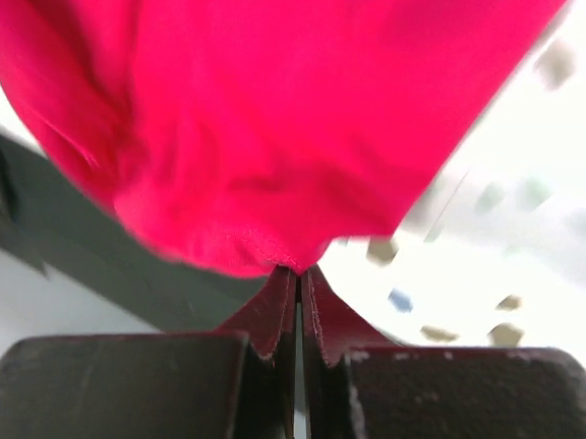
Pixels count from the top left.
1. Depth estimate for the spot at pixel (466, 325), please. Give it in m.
0.189m
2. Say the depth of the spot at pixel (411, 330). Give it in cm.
20.6cm
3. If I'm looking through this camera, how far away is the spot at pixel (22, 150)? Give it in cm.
26.2cm
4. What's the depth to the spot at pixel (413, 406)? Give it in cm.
3.0cm
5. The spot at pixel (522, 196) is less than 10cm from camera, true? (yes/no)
no
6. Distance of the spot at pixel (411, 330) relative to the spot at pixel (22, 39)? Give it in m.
0.220m
